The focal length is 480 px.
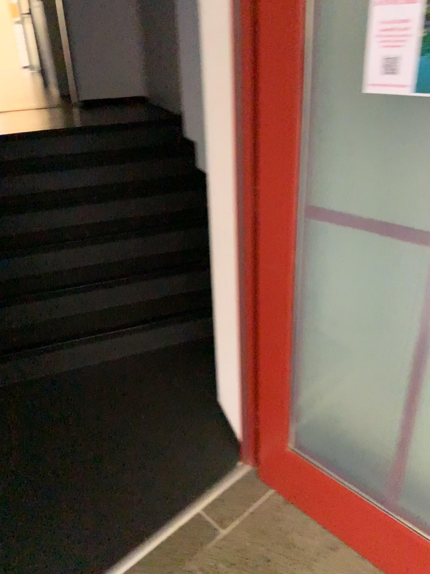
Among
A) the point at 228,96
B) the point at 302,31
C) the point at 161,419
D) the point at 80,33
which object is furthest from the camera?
the point at 80,33

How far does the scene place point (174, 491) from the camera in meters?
1.82

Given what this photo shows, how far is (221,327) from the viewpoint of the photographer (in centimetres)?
202

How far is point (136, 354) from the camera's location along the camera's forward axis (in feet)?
8.55

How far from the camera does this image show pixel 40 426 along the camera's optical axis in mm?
2162

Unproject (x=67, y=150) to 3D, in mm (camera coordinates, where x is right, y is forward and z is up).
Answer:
(-1008, 3293, 895)

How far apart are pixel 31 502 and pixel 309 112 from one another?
5.50ft

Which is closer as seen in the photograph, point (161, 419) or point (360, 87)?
point (360, 87)

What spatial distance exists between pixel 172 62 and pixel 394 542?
3.51 metres

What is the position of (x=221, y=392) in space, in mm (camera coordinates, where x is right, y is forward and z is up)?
(34, 2150, -500)

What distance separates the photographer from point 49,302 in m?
2.67

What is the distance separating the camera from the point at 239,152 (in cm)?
145

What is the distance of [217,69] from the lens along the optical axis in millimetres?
1502

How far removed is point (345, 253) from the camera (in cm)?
137

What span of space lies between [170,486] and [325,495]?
0.59 meters

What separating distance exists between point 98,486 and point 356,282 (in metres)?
1.27

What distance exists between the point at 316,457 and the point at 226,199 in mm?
943

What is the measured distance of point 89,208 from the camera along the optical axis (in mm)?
3047

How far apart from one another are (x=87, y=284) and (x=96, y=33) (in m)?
2.65

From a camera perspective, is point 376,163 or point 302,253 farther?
point 302,253

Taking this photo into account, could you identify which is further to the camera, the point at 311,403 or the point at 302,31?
the point at 311,403

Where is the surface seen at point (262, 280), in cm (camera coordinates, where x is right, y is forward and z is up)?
(15, 153, 0)

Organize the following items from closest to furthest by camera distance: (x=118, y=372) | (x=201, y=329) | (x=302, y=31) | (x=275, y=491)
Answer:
(x=302, y=31), (x=275, y=491), (x=118, y=372), (x=201, y=329)
